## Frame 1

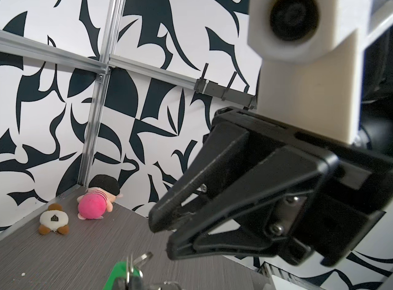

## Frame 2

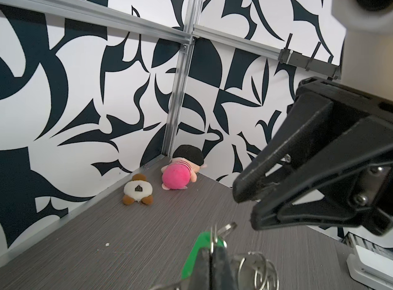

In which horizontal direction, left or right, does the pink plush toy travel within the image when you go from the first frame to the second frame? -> Right
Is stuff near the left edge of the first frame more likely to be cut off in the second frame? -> No
